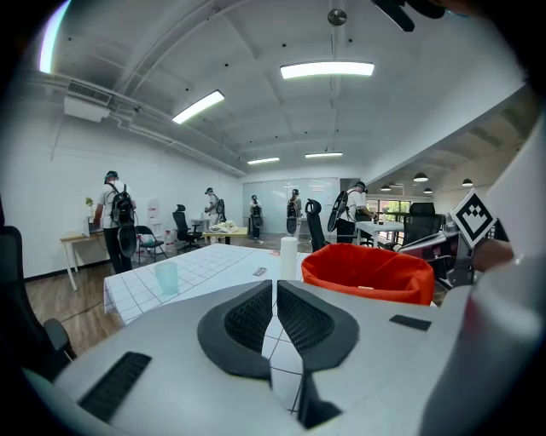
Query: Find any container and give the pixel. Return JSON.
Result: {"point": [368, 270]}
